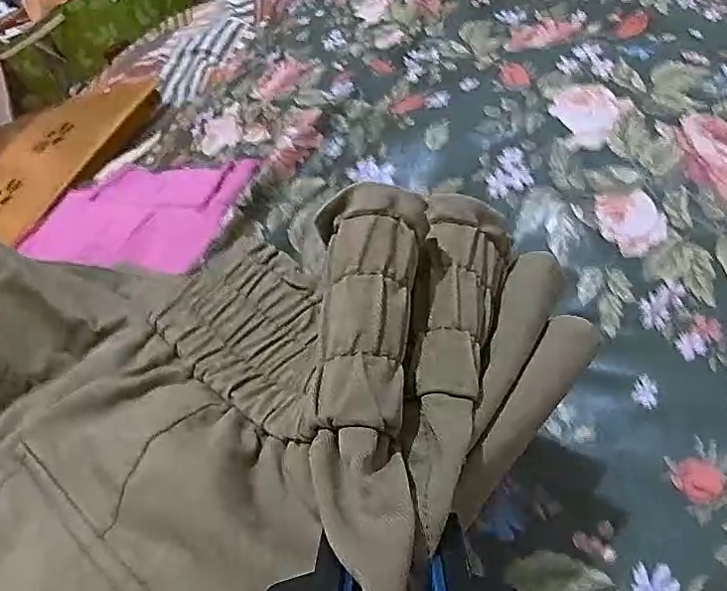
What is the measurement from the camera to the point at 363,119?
369 mm

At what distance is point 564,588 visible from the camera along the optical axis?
0.175 metres

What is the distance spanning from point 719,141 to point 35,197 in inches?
29.89

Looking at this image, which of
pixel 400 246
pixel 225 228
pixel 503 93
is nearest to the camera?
pixel 400 246

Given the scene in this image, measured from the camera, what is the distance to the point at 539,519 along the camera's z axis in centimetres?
19.6

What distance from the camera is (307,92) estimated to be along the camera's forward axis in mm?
519

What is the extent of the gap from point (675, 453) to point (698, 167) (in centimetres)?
14.4

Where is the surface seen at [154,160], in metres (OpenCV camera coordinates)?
(-0.223, -0.150, 0.625)

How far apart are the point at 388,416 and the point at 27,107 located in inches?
74.90

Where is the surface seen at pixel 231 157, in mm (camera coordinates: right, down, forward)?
(-116, -124, 527)

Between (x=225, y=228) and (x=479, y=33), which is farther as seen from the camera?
(x=479, y=33)

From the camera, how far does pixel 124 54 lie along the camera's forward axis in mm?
1132

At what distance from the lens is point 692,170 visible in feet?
0.851

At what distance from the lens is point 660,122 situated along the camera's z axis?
0.278 m

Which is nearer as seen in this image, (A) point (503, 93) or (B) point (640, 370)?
(B) point (640, 370)

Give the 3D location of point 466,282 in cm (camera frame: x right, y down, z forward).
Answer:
(2.1, -0.3, 12.8)

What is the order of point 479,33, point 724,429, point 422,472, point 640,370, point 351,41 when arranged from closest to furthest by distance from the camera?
point 422,472 < point 724,429 < point 640,370 < point 479,33 < point 351,41

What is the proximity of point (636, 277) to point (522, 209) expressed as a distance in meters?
0.061

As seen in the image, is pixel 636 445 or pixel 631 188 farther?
pixel 631 188

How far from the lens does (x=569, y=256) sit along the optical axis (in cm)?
25.5

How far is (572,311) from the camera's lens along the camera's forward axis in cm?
24.2

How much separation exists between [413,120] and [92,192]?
312 millimetres

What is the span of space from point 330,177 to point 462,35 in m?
0.210
